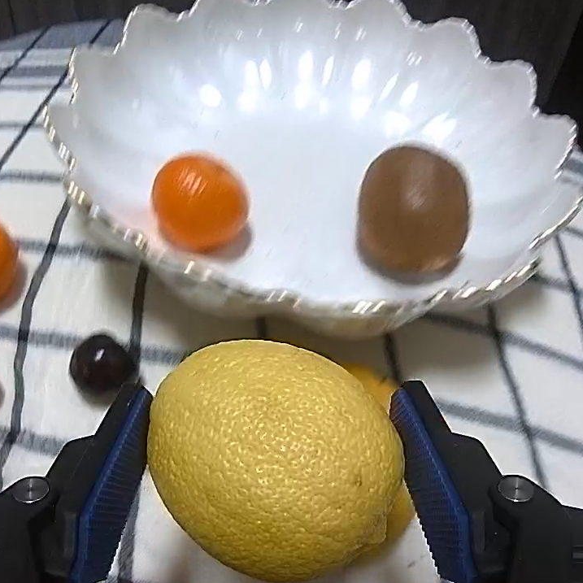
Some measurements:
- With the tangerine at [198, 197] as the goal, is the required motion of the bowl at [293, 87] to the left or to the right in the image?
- left
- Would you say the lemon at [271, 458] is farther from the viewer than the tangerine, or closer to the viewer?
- closer
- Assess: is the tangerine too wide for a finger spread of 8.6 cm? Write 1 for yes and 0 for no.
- 0
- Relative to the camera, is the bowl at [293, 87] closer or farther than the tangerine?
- farther
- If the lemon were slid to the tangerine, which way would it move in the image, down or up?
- up
